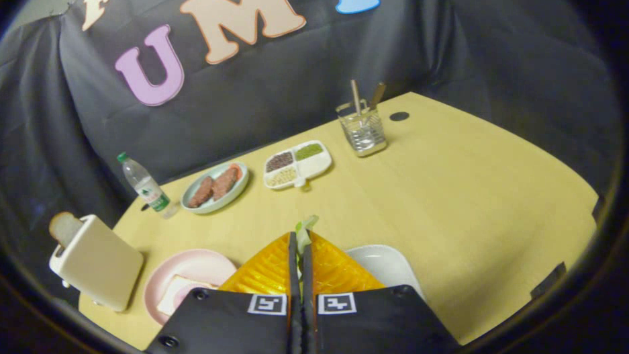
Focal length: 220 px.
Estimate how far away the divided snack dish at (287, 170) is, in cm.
51.7
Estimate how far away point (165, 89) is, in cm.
68.9
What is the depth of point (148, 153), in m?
0.783
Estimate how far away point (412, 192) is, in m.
0.313
